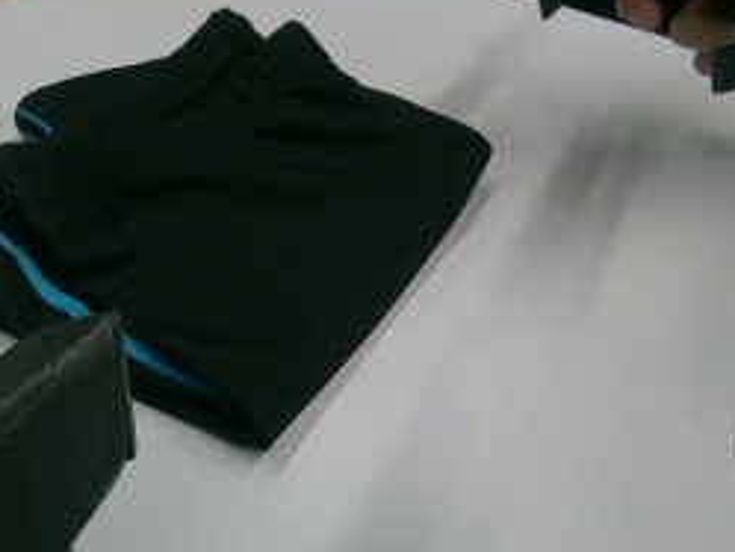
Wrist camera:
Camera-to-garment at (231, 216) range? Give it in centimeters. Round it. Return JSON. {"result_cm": 27}
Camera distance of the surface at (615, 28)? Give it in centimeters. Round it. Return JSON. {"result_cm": 53}
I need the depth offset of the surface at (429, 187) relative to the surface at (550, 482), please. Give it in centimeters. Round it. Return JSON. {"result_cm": 8}
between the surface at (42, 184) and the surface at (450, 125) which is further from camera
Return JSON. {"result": "surface at (450, 125)"}
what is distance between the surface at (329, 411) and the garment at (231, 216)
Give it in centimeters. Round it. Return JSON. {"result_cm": 10}
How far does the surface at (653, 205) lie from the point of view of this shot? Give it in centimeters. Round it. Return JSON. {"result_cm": 35}
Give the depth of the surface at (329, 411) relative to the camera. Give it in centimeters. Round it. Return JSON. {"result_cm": 23}
